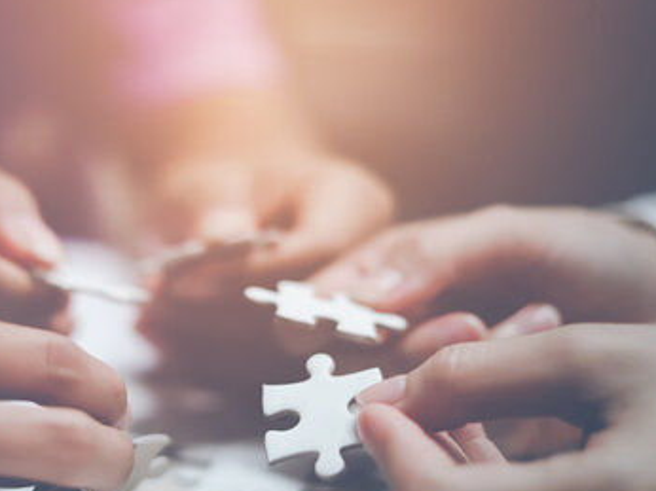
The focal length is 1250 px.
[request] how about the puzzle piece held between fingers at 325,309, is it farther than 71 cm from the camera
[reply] No
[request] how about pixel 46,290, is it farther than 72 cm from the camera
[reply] No
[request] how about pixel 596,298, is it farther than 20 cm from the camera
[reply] Yes
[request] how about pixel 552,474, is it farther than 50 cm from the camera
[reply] No
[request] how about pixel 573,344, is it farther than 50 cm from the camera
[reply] No
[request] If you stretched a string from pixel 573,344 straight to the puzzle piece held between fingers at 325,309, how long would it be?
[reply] 7.1 cm
